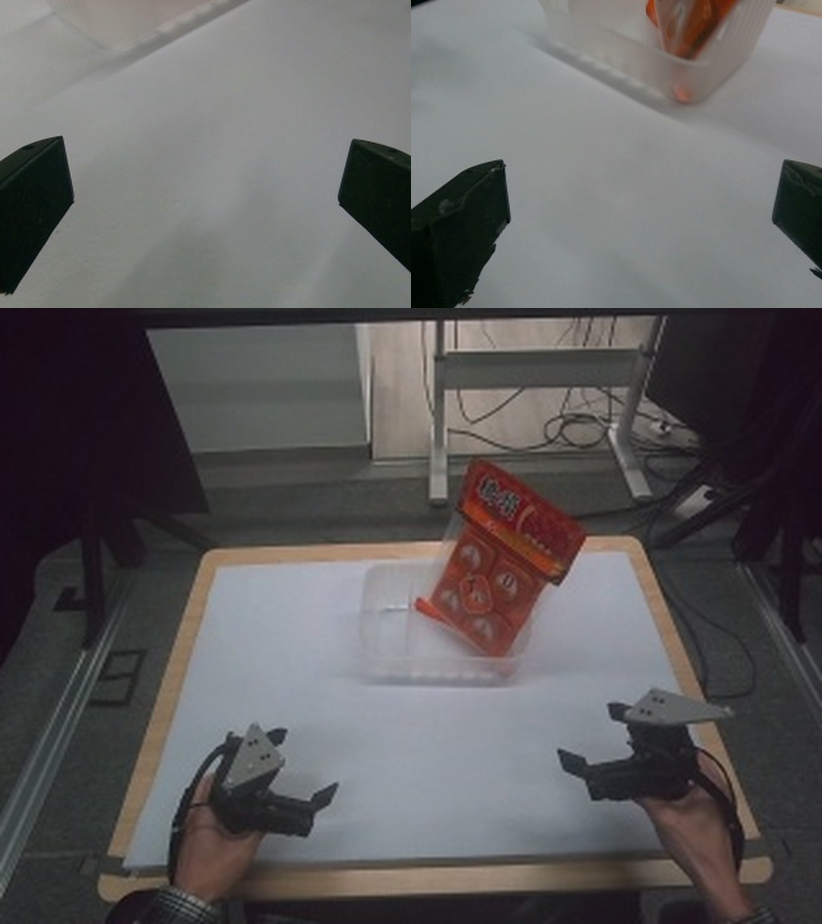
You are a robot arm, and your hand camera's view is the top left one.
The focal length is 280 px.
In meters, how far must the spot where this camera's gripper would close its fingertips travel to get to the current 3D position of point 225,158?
0.07

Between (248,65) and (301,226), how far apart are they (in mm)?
141

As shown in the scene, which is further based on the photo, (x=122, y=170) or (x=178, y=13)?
(x=178, y=13)

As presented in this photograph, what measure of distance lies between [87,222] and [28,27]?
24.1 centimetres

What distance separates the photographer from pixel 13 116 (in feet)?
0.65

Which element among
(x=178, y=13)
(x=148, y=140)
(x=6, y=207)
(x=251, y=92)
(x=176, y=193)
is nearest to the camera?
(x=6, y=207)

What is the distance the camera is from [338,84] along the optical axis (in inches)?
8.65

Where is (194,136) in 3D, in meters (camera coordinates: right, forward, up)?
(-0.008, 0.187, 0.012)

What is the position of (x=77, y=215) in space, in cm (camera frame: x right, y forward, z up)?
(-7.2, 15.2, -3.4)

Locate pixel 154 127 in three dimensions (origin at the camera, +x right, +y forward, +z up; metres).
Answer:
(-0.036, 0.192, 0.018)

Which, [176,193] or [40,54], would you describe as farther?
[40,54]

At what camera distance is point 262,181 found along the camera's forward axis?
6.57 inches

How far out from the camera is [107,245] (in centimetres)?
14.3

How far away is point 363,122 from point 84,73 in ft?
0.71

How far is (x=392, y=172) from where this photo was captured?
0.254 ft

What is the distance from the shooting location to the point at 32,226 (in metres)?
0.07

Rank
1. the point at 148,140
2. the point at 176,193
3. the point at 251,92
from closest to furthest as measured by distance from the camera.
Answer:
the point at 176,193, the point at 148,140, the point at 251,92

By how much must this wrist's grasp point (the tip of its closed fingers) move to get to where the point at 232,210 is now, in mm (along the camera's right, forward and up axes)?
(12, 44, -29)

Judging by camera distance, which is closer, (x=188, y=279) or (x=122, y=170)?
(x=188, y=279)

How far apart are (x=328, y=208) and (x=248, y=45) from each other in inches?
6.31

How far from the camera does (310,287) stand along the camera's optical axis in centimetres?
13.2

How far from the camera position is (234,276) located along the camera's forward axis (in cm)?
13.5

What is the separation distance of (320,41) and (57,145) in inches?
9.67

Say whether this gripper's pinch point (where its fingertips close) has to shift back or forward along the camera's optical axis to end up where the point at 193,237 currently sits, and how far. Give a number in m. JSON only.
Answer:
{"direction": "forward", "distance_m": 0.034}

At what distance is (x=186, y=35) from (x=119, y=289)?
0.22m

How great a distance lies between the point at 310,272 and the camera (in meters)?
0.14

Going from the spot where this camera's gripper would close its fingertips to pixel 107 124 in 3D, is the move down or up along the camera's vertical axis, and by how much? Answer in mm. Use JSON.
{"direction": "up", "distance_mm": 24}
